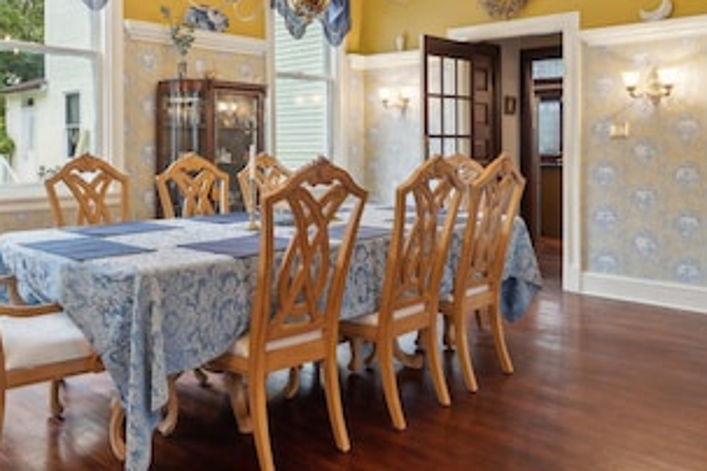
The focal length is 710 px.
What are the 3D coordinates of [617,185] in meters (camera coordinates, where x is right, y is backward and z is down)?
(1.91, -5.92, -0.41)

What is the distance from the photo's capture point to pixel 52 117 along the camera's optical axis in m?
4.43

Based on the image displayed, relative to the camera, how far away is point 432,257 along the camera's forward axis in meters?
3.28

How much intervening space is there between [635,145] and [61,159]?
4.18 meters

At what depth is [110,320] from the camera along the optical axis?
2.22 meters

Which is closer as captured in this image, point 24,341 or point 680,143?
point 24,341

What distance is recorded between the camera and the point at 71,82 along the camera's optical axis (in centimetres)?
451

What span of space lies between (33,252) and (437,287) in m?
1.73

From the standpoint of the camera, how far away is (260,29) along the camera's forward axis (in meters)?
5.93

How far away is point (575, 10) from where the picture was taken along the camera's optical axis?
234 inches

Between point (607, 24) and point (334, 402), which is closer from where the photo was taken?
point (334, 402)

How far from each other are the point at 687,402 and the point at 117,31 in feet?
12.6

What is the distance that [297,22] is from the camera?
5987 mm

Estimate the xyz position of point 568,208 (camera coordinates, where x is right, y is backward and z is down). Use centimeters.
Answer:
(162, -615, -25)

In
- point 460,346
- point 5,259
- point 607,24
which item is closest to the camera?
point 5,259

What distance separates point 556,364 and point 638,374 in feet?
1.19

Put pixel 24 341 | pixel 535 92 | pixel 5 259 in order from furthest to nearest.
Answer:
pixel 535 92 > pixel 5 259 > pixel 24 341

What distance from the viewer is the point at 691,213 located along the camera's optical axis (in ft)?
18.5

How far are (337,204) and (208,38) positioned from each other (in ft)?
11.1

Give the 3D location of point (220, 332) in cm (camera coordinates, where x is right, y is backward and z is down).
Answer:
(-46, -245, 33)

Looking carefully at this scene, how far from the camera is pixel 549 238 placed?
896 cm

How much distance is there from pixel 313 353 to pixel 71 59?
2.96 meters

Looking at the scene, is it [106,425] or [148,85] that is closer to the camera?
[106,425]
